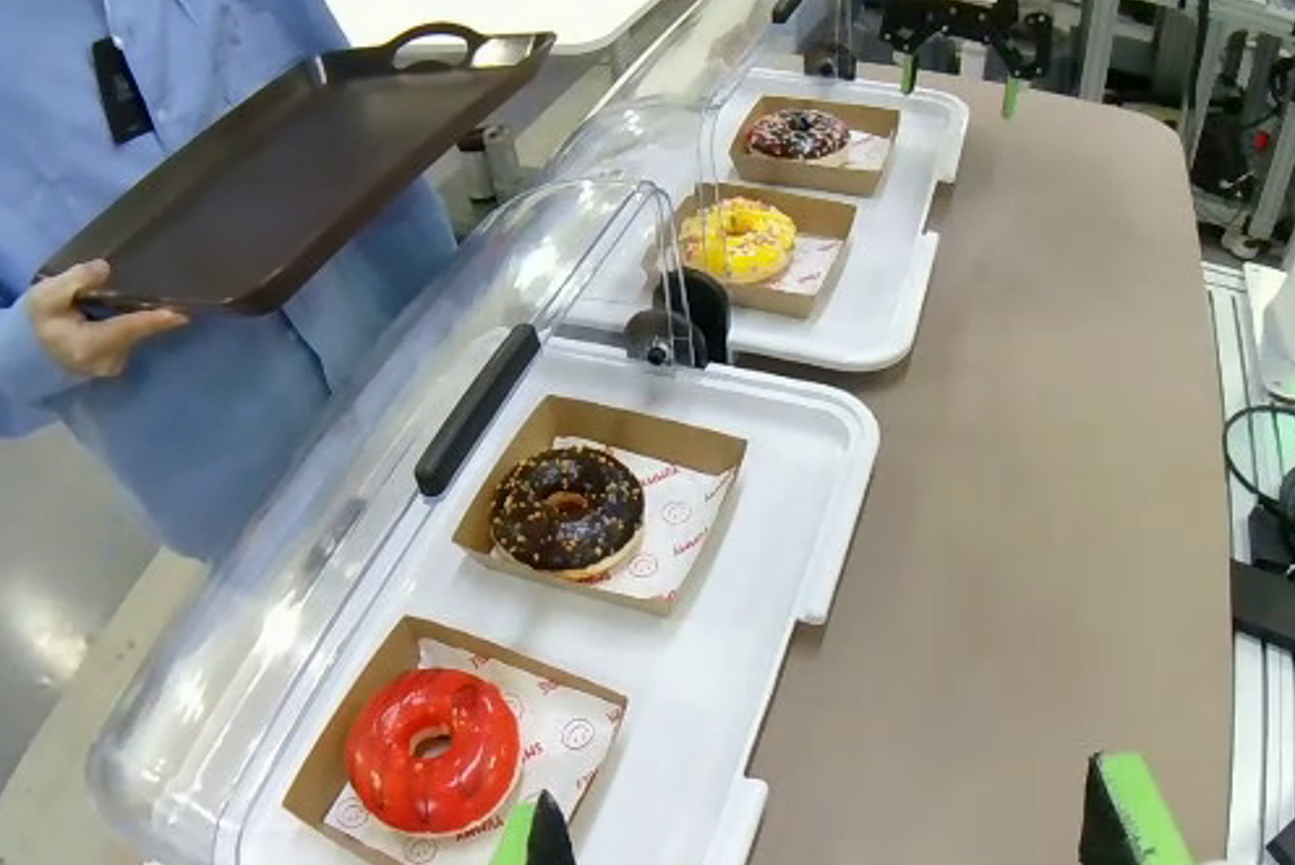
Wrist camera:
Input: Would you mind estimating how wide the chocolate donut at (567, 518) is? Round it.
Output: 4 in
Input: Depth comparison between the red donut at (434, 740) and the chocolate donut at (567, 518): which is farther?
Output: the chocolate donut
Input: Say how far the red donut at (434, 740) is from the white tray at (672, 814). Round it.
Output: 5 in
